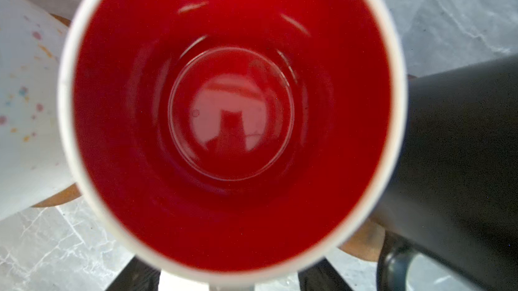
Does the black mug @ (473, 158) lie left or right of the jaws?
right
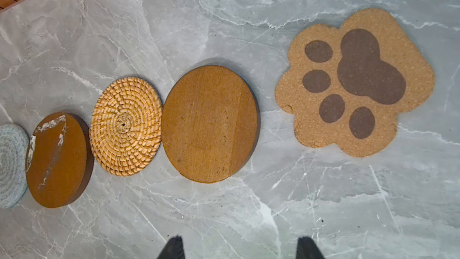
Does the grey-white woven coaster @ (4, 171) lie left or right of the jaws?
left
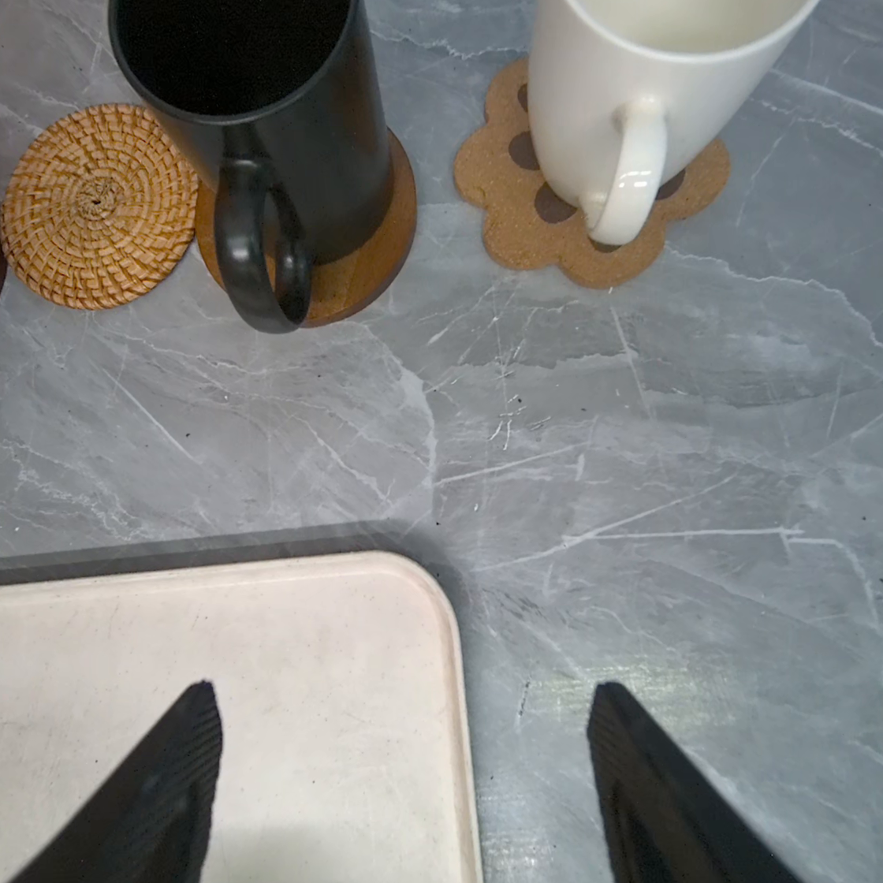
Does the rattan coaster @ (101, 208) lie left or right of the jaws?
left
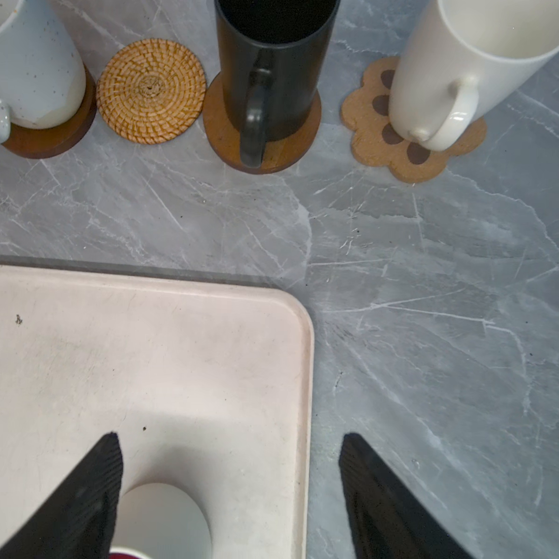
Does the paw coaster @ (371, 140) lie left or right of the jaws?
right
